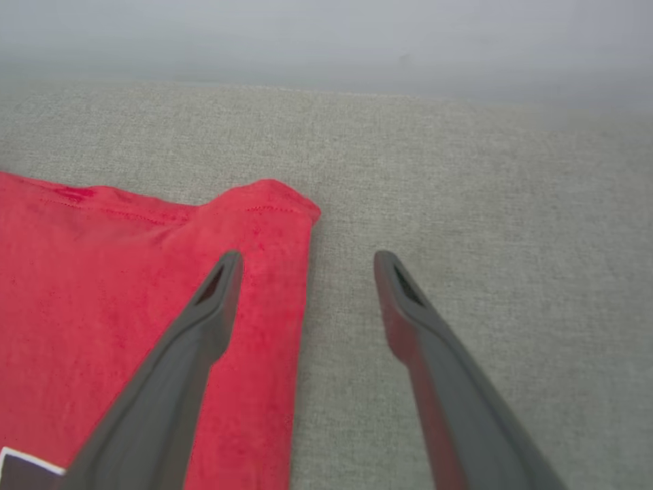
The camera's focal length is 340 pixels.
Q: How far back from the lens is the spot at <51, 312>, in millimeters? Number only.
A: 165
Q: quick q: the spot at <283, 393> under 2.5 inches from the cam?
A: no
